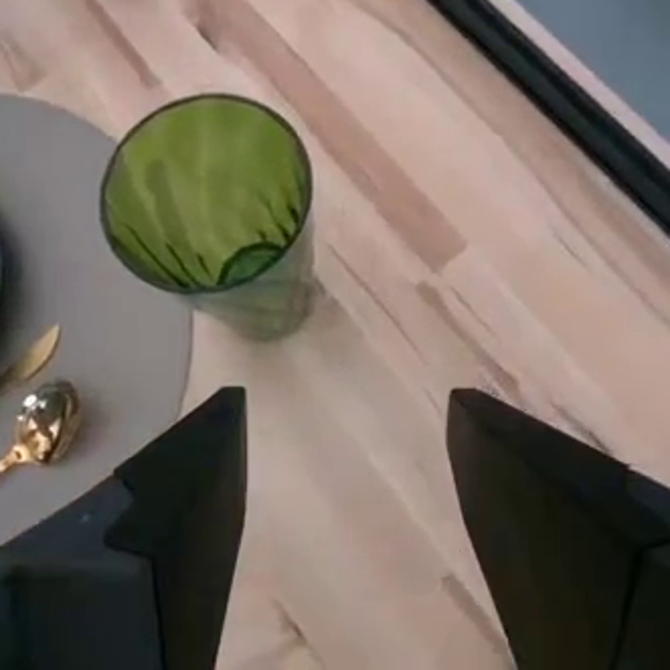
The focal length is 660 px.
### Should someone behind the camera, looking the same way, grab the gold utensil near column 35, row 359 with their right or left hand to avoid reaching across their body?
Left

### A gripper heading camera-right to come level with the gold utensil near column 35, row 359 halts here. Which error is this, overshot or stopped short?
Overshot

